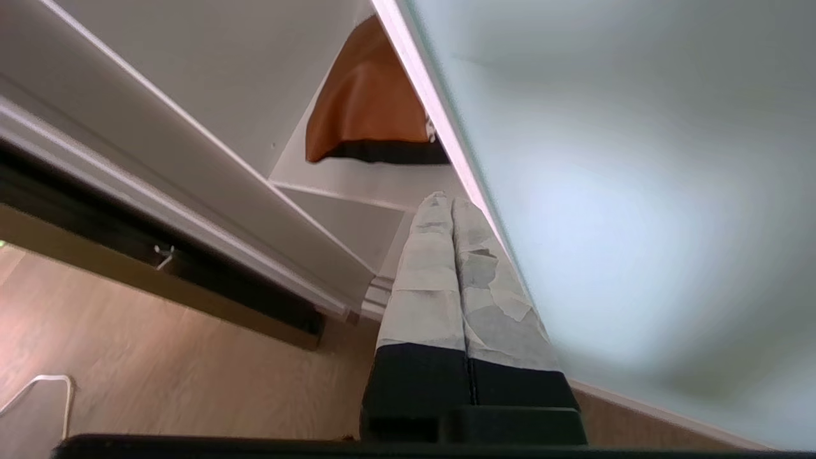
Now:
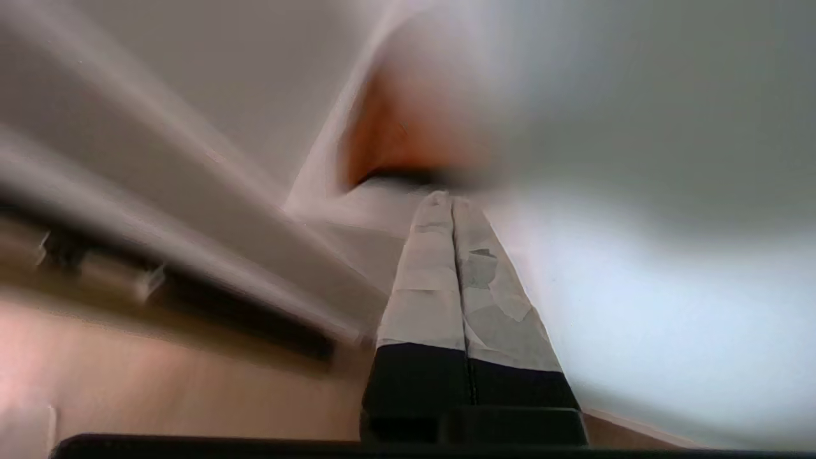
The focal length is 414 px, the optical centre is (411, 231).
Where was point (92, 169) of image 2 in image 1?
[111, 138]
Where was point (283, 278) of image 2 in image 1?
[271, 245]
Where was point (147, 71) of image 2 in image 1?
[156, 62]
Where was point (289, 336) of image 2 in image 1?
[281, 307]
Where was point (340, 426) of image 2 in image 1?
[327, 393]
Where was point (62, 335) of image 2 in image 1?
[80, 314]
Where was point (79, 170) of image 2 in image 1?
[101, 138]
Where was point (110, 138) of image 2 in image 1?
[126, 114]
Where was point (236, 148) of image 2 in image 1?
[228, 128]
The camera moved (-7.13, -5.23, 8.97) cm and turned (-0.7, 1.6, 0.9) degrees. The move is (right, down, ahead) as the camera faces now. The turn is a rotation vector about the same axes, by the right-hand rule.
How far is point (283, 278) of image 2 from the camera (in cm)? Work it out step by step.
Same point in image 1: (271, 245)
Lens distortion: small
Corrected for the turn = (271, 245) rotated by (0.7, -1.6, -0.9) degrees = (258, 242)
Shift in y = 242 − 278 = -36 px
Pixels from centre = 242 − 231 = 11 px
Depth = (focal length × move down − pixels from centre × move ahead) ÷ shift = (414 × (-5.23) − 11 × 8.97) ÷ (-36) = (-2165.22 − 98.67) ÷ (-36) = -2263.89 ÷ (-36) = 62.9 cm
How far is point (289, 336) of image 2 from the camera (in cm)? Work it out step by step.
Same point in image 1: (281, 307)
Lens distortion: small
Corrected for the turn = (281, 307) rotated by (0.7, -1.6, -0.9) degrees = (270, 305)
Shift in y = 305 − 336 = -31 px
Pixels from centre = 305 − 231 = 74 px
Depth = (focal length × move down − pixels from centre × move ahead) ÷ shift = (414 × (-5.23) − 74 × 8.97) ÷ (-31) = (-2165.22 − 663.78) ÷ (-31) = -2829 ÷ (-31) = 91.3 cm
